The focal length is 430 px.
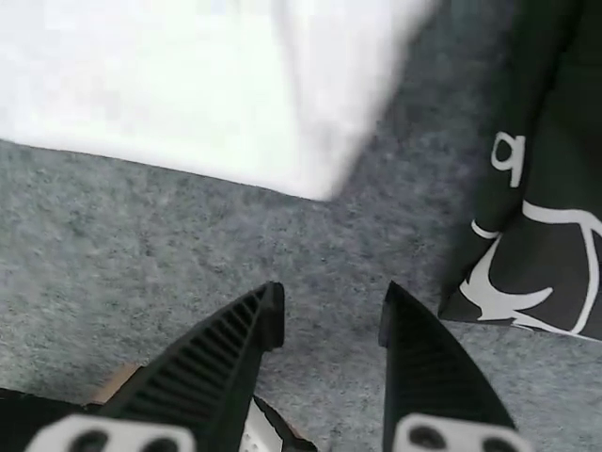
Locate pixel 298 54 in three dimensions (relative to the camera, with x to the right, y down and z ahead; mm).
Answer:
(1, -55, 142)

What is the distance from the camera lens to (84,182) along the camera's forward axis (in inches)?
7.04

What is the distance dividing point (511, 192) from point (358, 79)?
0.064 meters

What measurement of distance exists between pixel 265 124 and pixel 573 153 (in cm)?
9.9

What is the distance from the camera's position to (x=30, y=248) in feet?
0.664

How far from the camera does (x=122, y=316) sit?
222mm

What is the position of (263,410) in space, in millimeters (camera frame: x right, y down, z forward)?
(-20, 111, 254)

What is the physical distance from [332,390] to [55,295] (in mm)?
155

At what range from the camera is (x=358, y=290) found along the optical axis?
0.196 m

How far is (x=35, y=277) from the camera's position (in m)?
0.213

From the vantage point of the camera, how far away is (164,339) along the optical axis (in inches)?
9.00

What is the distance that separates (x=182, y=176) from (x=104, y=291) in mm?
83

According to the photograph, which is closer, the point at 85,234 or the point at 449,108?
the point at 449,108

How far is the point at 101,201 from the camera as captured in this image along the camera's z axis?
0.601 feet

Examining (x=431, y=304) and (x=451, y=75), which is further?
(x=431, y=304)

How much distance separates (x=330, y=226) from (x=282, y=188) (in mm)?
26

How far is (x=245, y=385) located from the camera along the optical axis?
10.2cm

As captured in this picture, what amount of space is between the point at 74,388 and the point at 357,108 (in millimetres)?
240

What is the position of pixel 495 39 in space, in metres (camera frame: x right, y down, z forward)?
(0.062, -0.057, 0.133)

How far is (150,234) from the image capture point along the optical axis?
0.190m

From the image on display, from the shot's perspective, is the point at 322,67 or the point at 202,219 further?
the point at 202,219

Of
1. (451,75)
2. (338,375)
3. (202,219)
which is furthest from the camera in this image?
(338,375)

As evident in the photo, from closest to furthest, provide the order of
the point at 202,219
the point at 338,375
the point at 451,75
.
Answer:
1. the point at 451,75
2. the point at 202,219
3. the point at 338,375
